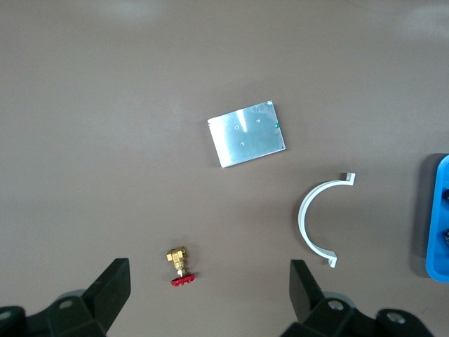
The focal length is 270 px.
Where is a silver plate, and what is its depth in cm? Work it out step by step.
Position in the image: (247, 133)
Edges: (215, 143), (278, 124)
Span in pixels = √((278 - 215)² + (143 - 124)²) = 66 px
Real span ≈ 12.9 cm
Depth = focal length × real span / span in pixels = 270 × 12.9 / 66 = 52.8 cm
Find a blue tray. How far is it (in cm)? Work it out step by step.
Position in the image: (437, 262)
Edges: (437, 168), (437, 280)
Span in pixels = 280 - 168 = 112 px
Real span ≈ 22.8 cm
Depth = focal length × real span / span in pixels = 270 × 22.8 / 112 = 55.0 cm
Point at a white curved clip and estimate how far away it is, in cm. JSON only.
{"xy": [325, 253], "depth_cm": 56.0}
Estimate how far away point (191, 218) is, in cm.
58.8
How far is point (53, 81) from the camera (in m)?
0.572
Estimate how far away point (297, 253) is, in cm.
58.5
